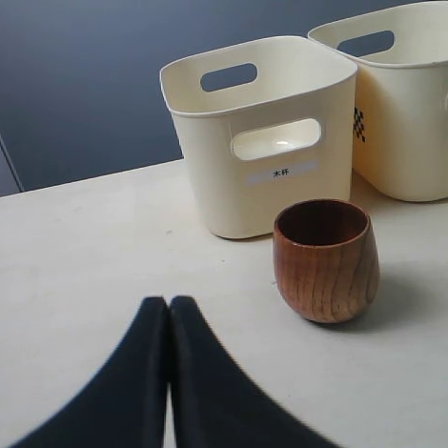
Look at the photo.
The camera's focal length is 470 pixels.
**Question:** what's the forward distance to the wooden cup from the fingertips along the tool axis
A: 42.0 centimeters B: 20.2 centimeters
**Answer:** B: 20.2 centimeters

**Question:** sideways offset the wooden cup vs gripper
A: left by 11.6 centimeters B: right by 11.6 centimeters
**Answer:** B: right by 11.6 centimeters

